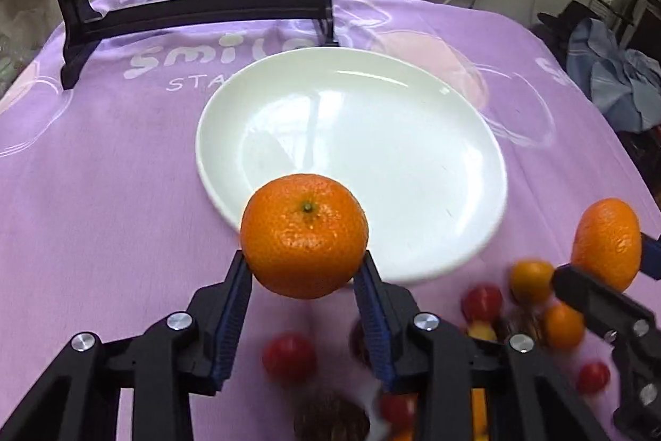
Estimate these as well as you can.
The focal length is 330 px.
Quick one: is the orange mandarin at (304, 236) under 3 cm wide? No.
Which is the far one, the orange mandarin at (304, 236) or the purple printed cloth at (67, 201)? The purple printed cloth.
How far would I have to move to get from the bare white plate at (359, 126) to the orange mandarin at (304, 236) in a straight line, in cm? 21.7 cm.
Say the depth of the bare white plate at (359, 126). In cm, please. 29.9 cm.
